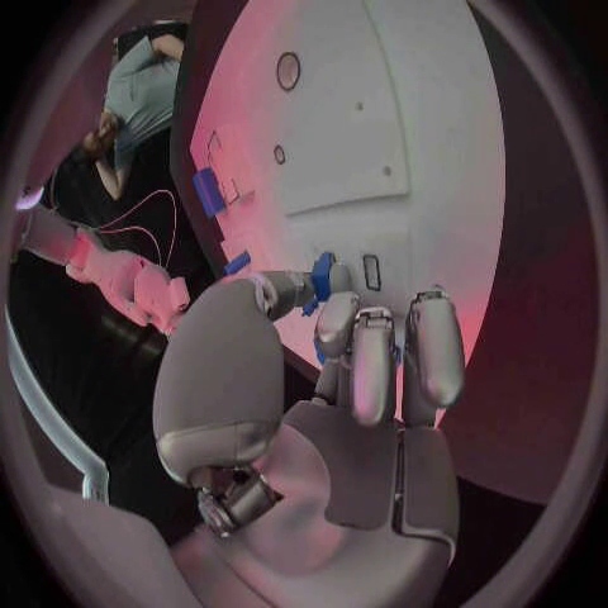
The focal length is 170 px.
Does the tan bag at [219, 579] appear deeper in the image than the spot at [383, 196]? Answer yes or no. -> I don't see a tan bag.
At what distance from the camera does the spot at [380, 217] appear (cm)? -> From the viewpoint of this photo, the spot at [380, 217] is 9.6 centimeters away.
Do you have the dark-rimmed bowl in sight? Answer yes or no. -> no
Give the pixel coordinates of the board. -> [381, 127]
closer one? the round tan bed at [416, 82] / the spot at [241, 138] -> I can't see the round tan bed here.
